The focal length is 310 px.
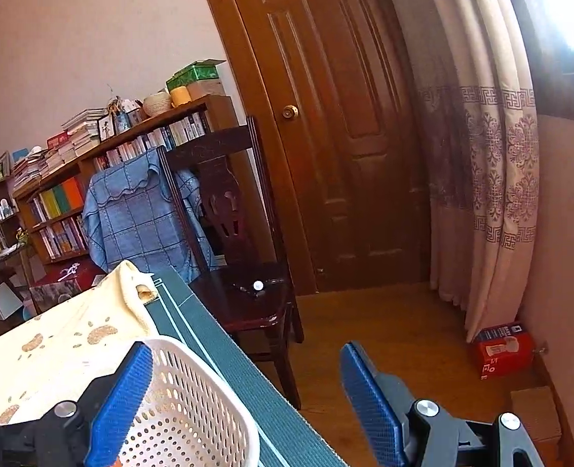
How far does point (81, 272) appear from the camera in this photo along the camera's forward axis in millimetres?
1306

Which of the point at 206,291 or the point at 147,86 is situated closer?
the point at 206,291

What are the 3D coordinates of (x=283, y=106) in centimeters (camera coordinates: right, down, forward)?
(-0.2, -57.4, 133.4)

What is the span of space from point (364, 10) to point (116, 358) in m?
1.50

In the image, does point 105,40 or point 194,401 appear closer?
point 194,401

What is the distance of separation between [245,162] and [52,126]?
1375mm

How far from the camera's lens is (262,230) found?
4.710ft

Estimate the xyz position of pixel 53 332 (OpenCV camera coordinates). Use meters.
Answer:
(-0.350, 0.144, 0.357)

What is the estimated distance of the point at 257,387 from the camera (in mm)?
241

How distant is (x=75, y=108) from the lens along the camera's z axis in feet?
4.78

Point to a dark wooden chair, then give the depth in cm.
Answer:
(246, 299), 96.8 cm

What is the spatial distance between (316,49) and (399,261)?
3.495 feet

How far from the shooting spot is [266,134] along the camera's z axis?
1391 mm

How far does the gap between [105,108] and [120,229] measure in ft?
2.37

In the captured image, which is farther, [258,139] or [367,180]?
[367,180]

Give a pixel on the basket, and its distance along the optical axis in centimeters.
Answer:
[206, 390], 16.9 centimeters

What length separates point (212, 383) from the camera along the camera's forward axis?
156 mm

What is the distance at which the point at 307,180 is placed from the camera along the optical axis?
4.735 feet

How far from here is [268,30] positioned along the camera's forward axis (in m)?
1.20
